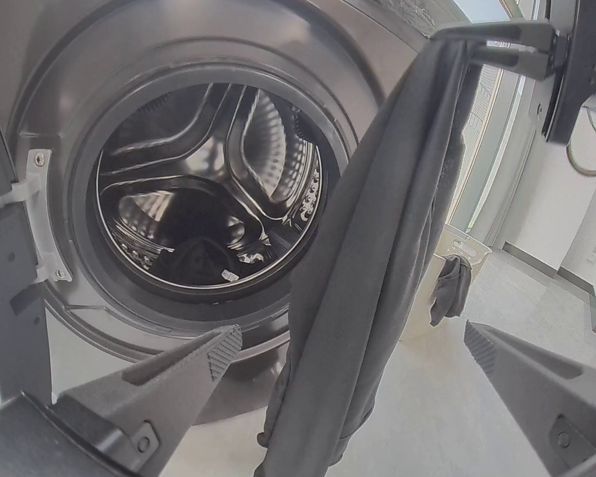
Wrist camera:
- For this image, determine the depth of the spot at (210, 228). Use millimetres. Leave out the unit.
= 561
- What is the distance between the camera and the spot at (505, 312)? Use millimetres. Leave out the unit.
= 940
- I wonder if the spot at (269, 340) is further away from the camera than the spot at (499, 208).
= Nope.
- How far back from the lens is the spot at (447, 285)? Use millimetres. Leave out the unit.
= 555
